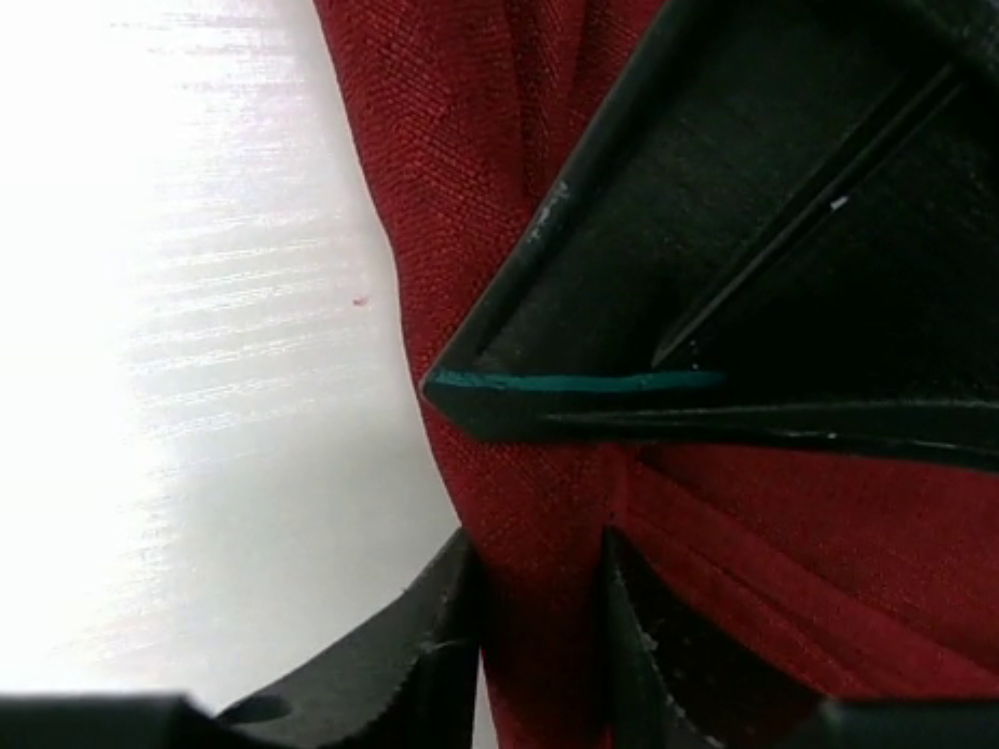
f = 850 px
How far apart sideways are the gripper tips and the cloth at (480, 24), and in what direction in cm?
left: 0.8cm

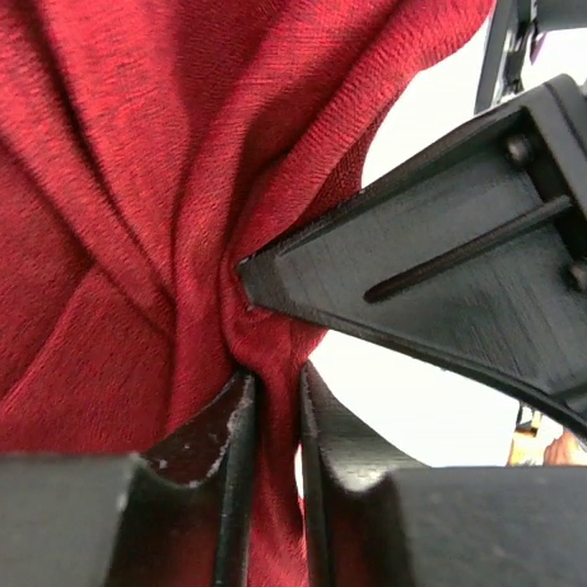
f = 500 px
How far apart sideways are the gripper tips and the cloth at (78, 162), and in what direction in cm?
left: 3.7cm

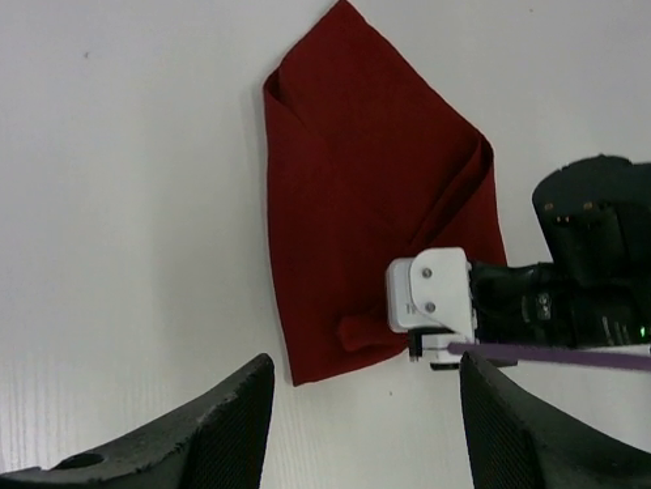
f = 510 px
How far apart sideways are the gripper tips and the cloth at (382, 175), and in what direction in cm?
right: 1.5cm

